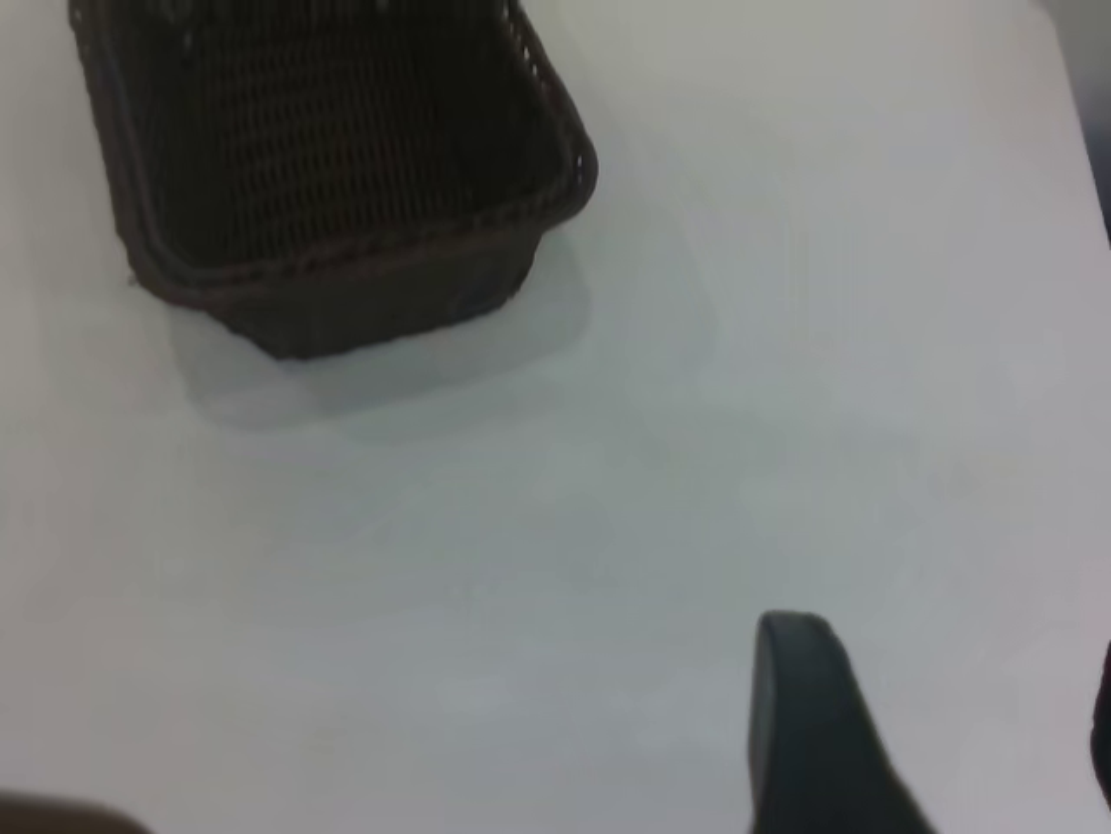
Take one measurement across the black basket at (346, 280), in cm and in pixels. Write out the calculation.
Actual size: about 19.7 cm
Edges: (108, 179), (596, 179)
Size in pixels = 596 - 108 = 488 px
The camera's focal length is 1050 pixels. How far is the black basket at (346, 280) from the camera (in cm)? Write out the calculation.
Depth = focal length * actual size / size in pixels = 1050 * 19.7 / 488 = 42.4 cm
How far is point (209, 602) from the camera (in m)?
0.452
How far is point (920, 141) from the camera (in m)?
0.628
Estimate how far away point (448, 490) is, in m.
0.487
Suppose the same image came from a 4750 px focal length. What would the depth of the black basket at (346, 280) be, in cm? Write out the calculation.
Depth = focal length * actual size / size in pixels = 4750 * 19.7 / 488 = 191.8 cm
